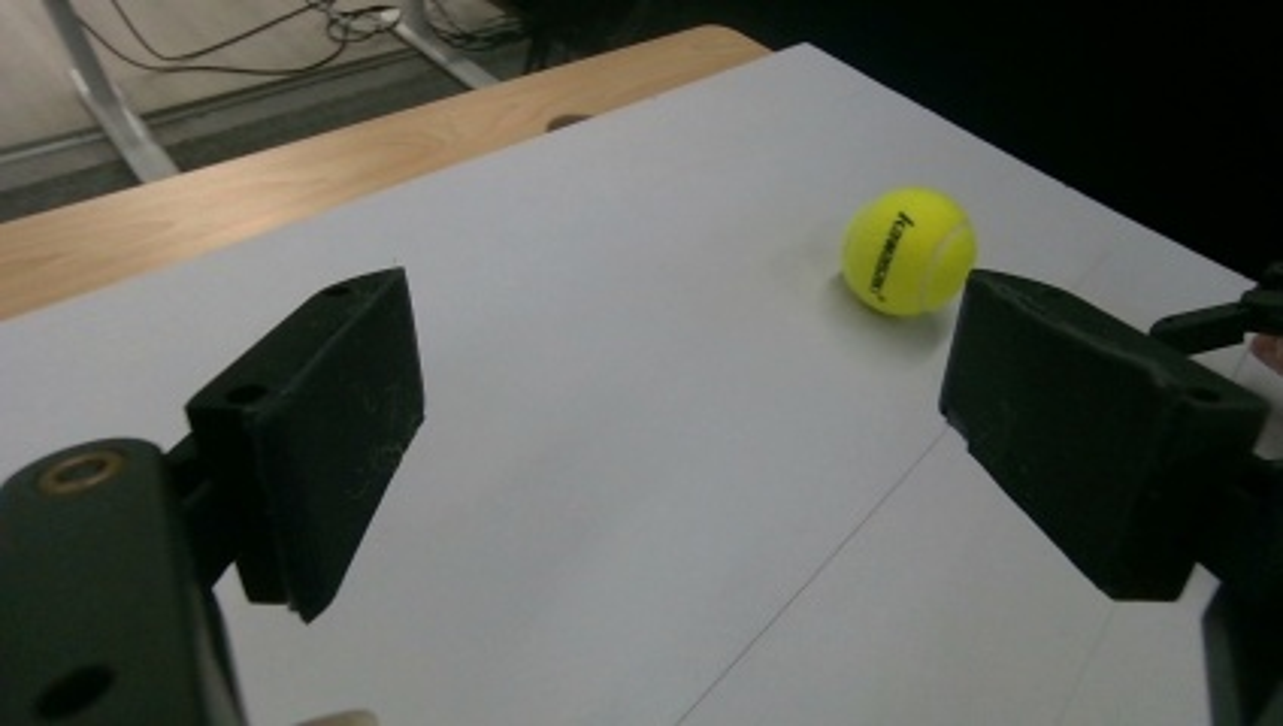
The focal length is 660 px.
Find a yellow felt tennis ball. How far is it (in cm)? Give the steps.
Pixel: (912, 234)
Edge pixels: (845, 251), (975, 251)
Size in the image = 975 - 845 = 130 px
Real size ≈ 6.2 cm
Depth = focal length * real size / size in the image = 660 * 6.2 / 130 = 31.5 cm
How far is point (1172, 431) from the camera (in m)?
0.064
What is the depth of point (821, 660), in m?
0.233
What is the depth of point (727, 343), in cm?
33.1
